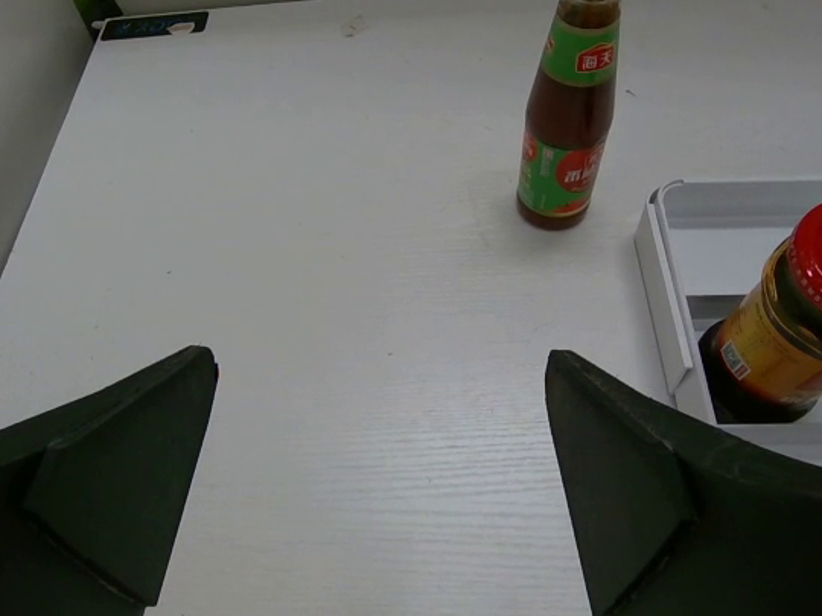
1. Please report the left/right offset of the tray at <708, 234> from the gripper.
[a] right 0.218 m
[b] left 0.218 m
[a]
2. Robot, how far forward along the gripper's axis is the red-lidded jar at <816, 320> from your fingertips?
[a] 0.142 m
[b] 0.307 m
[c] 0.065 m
[c]
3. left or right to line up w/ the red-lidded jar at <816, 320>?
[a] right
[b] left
[a]
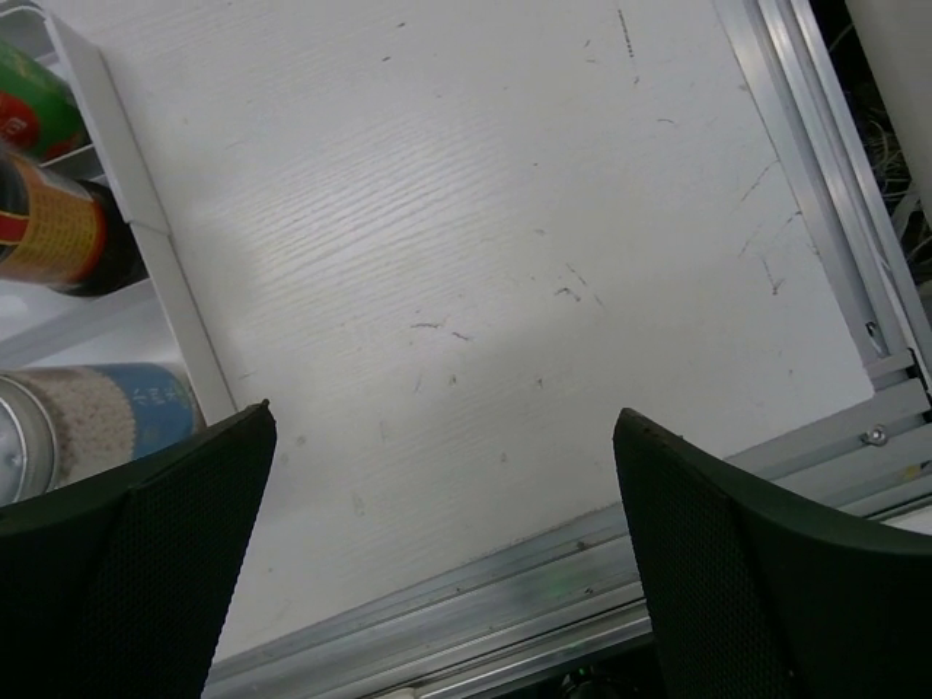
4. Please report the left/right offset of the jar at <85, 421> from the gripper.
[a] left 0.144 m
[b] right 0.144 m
[a]
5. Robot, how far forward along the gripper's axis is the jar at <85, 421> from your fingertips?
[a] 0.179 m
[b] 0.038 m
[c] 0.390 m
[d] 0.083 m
[b]
